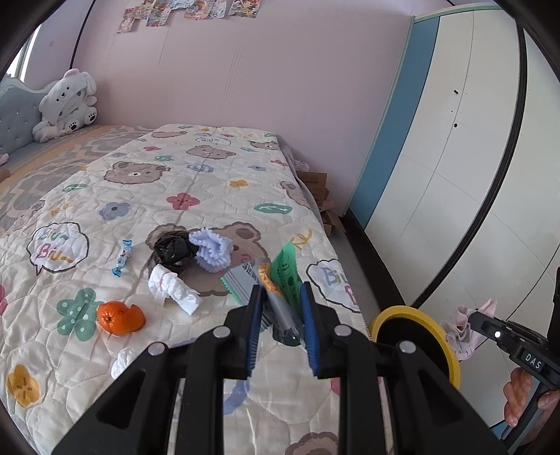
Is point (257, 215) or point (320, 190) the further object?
point (320, 190)

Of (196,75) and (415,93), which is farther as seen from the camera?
(196,75)

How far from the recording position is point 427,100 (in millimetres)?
889

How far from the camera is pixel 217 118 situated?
1.38 meters

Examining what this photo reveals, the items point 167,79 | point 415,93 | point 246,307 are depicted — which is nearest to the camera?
point 246,307

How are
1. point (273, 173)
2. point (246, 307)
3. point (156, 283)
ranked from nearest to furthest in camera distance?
point (246, 307) < point (156, 283) < point (273, 173)

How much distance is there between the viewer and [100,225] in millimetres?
332

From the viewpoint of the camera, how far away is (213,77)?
46.74 inches

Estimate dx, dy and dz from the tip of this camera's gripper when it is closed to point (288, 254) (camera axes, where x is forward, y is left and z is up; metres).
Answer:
(0.014, -0.006, 0.023)

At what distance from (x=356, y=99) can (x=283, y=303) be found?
172.5 cm

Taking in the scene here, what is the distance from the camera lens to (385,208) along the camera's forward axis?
51.35 inches

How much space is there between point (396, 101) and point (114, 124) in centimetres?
232.4

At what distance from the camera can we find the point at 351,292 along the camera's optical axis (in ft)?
1.27

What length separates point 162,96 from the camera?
121.5 cm

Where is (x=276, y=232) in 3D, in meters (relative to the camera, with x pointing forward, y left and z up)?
(0.479, 0.008, 0.012)

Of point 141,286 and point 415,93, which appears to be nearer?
point 141,286

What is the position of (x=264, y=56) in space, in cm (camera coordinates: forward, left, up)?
(111.8, 11.4, 129.1)

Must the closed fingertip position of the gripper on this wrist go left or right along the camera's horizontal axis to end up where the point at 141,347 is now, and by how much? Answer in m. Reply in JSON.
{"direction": "left", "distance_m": 0.169}

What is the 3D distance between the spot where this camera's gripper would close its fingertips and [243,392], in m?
0.15

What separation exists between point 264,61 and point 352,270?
1.63 meters

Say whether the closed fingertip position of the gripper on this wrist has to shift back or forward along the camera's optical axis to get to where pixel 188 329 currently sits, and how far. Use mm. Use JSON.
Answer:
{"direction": "forward", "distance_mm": 112}

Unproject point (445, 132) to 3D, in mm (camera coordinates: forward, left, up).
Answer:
(785, -876, 563)

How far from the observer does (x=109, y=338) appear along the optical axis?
0.607ft

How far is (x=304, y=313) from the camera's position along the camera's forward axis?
0.10m

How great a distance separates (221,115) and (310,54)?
81.2 cm

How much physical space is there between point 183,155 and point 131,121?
3.739 ft

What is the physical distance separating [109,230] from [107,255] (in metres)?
0.07
